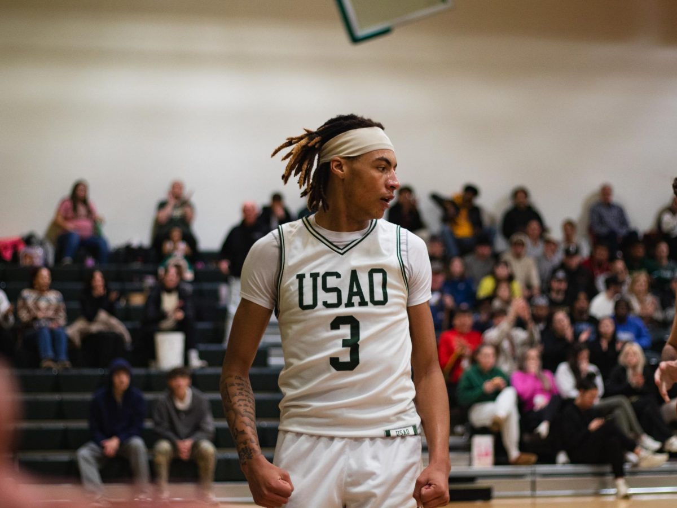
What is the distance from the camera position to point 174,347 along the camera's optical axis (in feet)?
35.9

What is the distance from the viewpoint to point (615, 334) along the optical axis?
1136 centimetres

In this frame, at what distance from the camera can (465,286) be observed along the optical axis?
13.5 meters

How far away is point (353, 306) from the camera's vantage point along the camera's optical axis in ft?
9.92

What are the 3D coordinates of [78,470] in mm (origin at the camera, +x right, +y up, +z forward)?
(-2685, -2232, 9141)

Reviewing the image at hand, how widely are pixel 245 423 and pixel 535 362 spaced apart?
25.9 feet

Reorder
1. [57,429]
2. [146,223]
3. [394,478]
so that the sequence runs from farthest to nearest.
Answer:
1. [146,223]
2. [57,429]
3. [394,478]

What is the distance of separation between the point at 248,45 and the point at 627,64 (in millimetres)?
7407

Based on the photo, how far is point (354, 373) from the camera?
297 centimetres

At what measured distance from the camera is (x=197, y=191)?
16.0 meters

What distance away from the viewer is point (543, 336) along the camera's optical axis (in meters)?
11.5

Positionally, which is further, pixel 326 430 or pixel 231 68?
pixel 231 68

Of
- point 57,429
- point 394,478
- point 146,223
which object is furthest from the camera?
point 146,223

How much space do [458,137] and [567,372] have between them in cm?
724

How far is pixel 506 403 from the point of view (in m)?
9.80

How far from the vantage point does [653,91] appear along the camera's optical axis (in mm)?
17438

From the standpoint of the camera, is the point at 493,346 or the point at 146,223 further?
the point at 146,223

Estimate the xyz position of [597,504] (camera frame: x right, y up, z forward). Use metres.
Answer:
(2.64, -2.55, 9.02)

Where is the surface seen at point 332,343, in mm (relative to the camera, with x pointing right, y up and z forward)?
(-22, -303, 3000)

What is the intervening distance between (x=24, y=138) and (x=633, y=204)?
1137 centimetres

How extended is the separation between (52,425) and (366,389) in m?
7.70

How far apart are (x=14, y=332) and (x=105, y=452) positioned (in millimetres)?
2713

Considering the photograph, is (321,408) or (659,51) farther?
(659,51)
